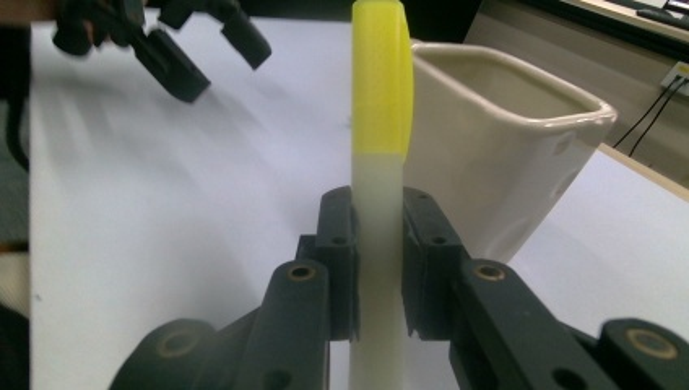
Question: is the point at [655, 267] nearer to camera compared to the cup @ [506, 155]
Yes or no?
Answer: no

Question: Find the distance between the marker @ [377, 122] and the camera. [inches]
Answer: 3.4 in

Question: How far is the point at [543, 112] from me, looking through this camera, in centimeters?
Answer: 17.7 cm

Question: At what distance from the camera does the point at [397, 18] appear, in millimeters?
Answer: 86 mm

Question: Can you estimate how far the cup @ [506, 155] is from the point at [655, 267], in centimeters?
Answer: 22.0 cm

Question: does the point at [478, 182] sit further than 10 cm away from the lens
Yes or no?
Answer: yes

